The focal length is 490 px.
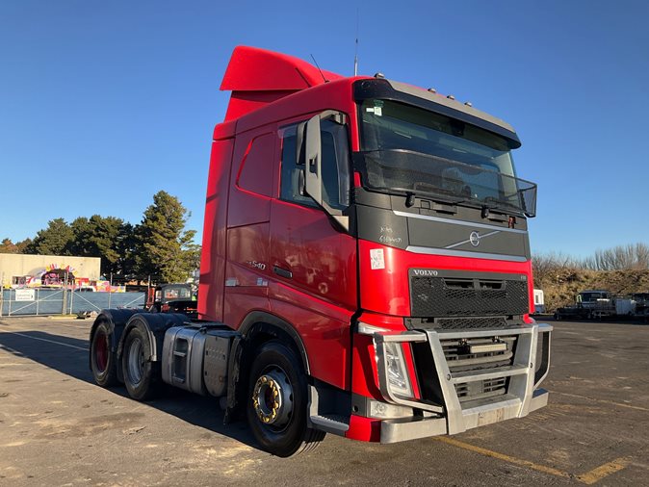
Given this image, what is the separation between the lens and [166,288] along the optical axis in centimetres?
1091

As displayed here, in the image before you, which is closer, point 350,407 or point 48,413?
point 350,407

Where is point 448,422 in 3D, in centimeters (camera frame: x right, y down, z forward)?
(98, 141, 388)

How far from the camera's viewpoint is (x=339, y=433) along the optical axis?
153 inches

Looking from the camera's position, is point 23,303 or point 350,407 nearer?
point 350,407

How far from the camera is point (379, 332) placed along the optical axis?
3795 mm

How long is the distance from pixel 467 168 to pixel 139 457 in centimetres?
420

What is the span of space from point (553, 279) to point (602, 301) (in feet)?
74.4

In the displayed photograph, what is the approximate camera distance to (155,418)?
6266mm

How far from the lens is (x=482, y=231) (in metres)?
4.66

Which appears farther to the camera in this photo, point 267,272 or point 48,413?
point 48,413

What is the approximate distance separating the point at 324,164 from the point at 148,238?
62513mm

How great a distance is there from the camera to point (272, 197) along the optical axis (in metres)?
5.16

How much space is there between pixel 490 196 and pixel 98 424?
17.1ft

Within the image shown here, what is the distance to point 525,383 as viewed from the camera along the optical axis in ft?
15.1

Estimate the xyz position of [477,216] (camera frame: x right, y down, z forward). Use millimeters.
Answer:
(1444, -260, 4652)

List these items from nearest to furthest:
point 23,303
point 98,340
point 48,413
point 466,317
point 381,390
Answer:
point 381,390, point 466,317, point 48,413, point 98,340, point 23,303

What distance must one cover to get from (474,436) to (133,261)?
244ft

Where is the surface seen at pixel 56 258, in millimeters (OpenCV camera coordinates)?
(-33278, 1852, 61000)

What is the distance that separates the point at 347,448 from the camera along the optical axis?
5.04 meters

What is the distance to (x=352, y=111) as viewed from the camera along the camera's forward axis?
171 inches

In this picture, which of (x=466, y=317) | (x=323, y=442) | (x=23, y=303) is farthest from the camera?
(x=23, y=303)

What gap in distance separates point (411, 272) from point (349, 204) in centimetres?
78
